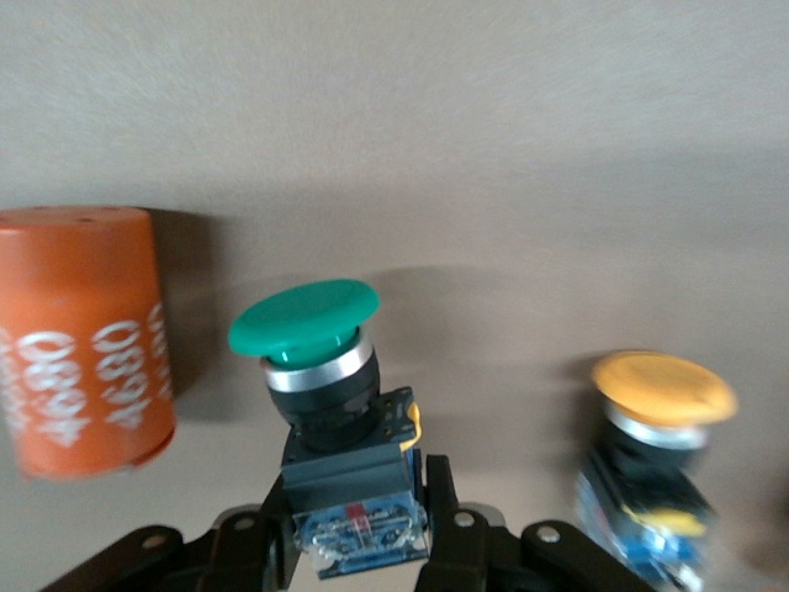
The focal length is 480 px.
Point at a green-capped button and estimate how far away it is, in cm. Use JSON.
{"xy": [305, 326], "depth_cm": 11.7}
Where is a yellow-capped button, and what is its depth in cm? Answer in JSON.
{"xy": [658, 389], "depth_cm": 14.9}
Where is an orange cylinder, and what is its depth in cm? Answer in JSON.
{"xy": [86, 389], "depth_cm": 13.8}
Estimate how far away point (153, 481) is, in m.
0.196
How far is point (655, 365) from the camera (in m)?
0.161
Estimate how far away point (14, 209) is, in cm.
14.5
